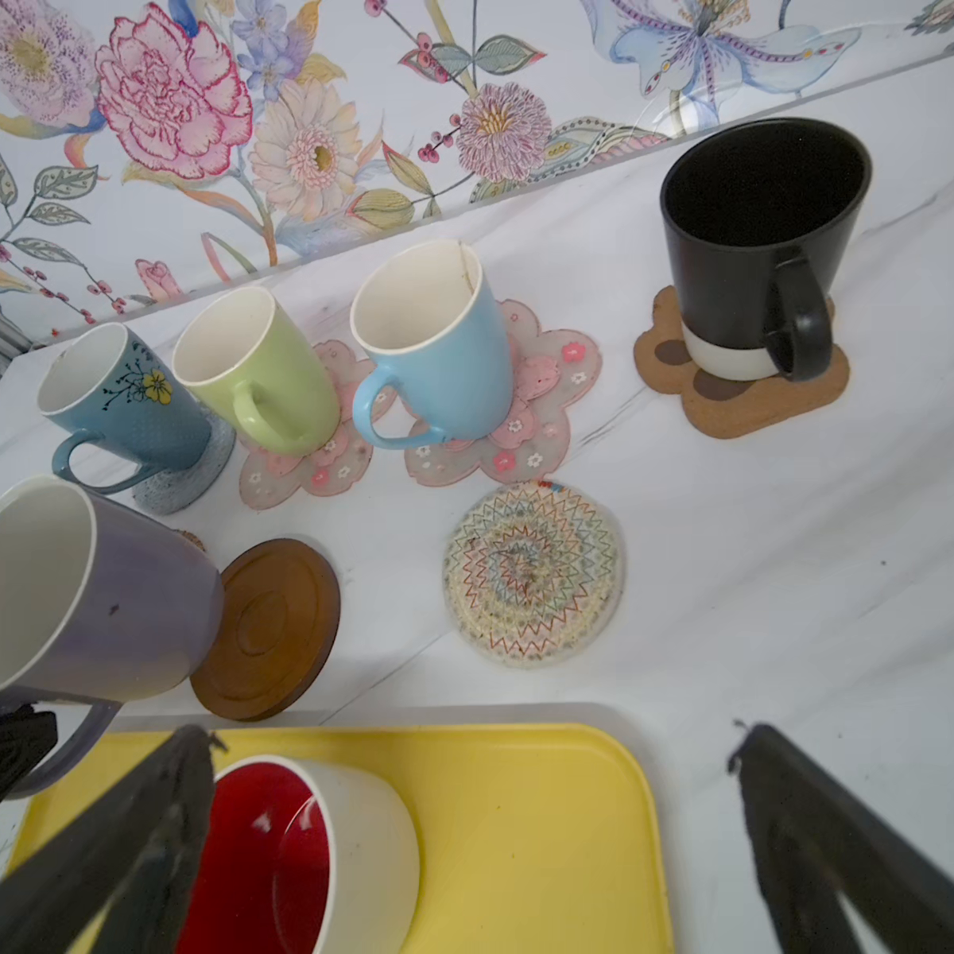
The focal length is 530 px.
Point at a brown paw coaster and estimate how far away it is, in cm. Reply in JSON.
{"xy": [730, 409], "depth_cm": 31.1}
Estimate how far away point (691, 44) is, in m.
0.448
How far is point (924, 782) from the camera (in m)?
0.210
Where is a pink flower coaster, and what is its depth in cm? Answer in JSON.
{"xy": [523, 451], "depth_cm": 35.4}
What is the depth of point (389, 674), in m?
0.311
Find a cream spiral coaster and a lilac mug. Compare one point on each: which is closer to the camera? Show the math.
Cream spiral coaster: pixel (533, 551), depth ~ 31.0 cm
Lilac mug: pixel (83, 598), depth ~ 21.5 cm
Comparison: 21.5 < 31.0
Closer: lilac mug
